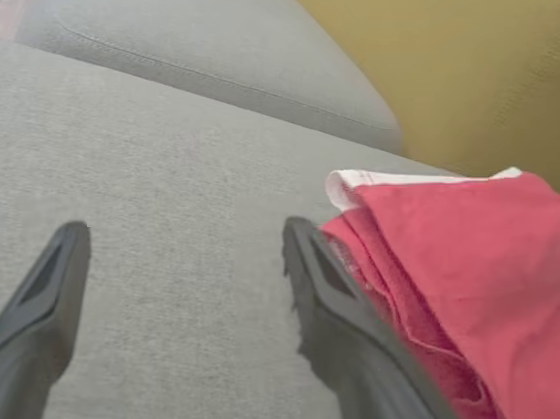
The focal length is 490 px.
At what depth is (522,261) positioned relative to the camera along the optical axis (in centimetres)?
26.6

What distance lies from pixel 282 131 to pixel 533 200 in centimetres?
20.9

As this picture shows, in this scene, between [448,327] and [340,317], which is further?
[448,327]

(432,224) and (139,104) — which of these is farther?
(139,104)

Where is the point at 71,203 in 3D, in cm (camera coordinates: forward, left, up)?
(24.1, 10.8, 0.3)

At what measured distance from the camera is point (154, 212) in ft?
0.87

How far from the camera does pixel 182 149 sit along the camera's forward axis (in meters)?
0.33

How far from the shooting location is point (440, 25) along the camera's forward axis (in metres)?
0.82

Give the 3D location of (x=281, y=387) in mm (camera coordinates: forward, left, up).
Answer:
(220, 0, -78)

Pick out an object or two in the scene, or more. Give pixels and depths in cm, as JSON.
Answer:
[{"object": "yellow backrest", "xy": [494, 12], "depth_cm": 73.7}]

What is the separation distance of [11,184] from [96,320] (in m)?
0.09

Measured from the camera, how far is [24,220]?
217 millimetres

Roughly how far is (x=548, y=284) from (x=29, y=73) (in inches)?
13.84

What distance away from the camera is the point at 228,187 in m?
0.32

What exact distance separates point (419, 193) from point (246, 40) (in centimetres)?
48.3

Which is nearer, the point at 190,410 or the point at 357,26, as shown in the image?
the point at 190,410

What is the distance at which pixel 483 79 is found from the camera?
731 millimetres

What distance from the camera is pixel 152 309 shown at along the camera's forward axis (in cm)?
21.6
